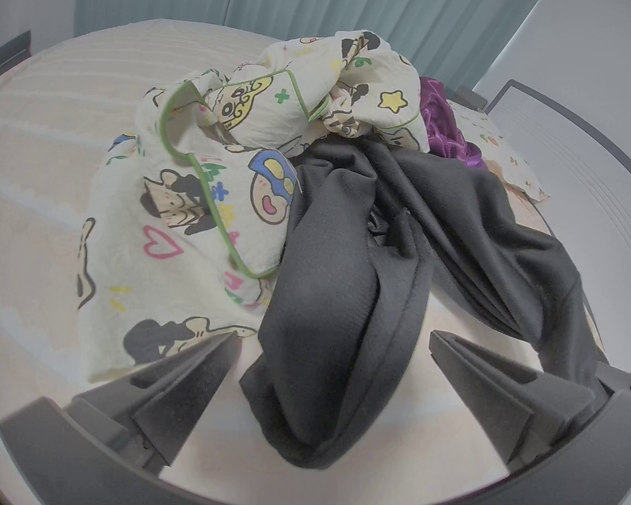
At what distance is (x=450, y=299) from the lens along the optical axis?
0.156m

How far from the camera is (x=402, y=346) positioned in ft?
0.243

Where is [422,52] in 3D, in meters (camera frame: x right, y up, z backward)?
(0.659, 1.260, -0.862)

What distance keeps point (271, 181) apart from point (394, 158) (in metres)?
0.093

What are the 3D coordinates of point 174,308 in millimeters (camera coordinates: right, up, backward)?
(-58, -24, -77)

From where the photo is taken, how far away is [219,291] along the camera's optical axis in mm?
90

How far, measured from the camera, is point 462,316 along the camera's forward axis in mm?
150

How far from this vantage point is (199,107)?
8.4 cm

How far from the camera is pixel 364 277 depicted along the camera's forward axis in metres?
0.082

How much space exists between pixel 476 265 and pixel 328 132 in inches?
5.49

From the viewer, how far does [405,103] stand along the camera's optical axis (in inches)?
4.96

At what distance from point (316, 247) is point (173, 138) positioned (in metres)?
0.081

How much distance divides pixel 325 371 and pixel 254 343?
41mm

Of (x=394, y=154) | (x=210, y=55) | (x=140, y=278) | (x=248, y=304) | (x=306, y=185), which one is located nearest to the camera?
(x=140, y=278)

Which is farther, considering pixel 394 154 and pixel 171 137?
pixel 394 154

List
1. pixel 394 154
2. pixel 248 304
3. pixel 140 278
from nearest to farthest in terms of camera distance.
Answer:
pixel 140 278
pixel 248 304
pixel 394 154

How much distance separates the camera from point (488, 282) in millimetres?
116

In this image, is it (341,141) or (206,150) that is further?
(341,141)

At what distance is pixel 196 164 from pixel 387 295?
9.7 centimetres

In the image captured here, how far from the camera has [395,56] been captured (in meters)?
0.118

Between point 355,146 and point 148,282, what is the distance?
146mm

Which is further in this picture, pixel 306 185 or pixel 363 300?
pixel 306 185

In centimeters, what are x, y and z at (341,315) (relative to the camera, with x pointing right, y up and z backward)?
(0.9, -2.3, -7.5)
